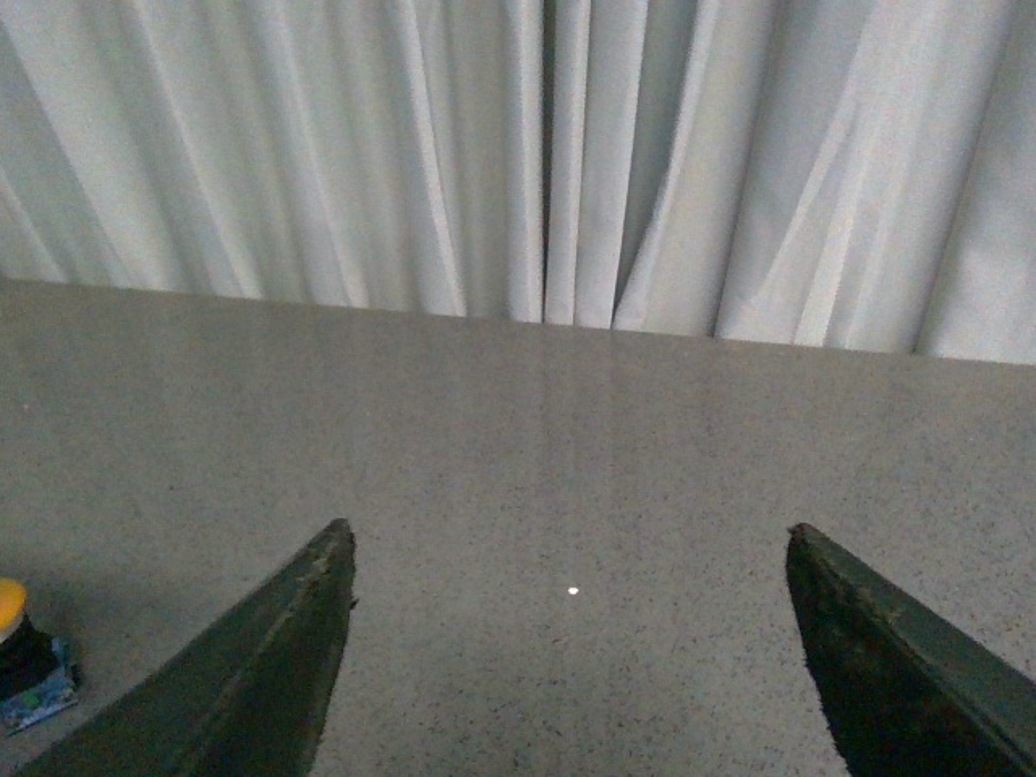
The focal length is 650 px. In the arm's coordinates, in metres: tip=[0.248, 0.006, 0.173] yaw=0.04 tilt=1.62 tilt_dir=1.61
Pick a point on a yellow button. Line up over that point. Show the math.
Yellow button: at (12, 591)
Spot straight below the gripper: below the picture
Gap right in the picture ≈ -0.254 m
Gap up in the picture ≈ 0.148 m
Picture right, in the arm's axes = (cos(yaw), sin(yaw)) = (cos(0.04), sin(0.04)) = (0.999, 0.040)
Picture up, in the arm's axes = (-sin(yaw), cos(yaw)) = (-0.040, 0.999)
Move = gap right × picture right + gap up × picture up = -0.254 × (0.999, 0.040) + 0.148 × (-0.040, 0.999) = (-0.260, 0.138) m
Target = tip + move = (0.248, 0.006) + (-0.260, 0.138) = (-0.012, 0.144) m
Distance to move = √((-0.260)² + 0.138²) = 0.294 m
Lined up already (within 0.02 m)? 0.294 ≥ 0.02, so no
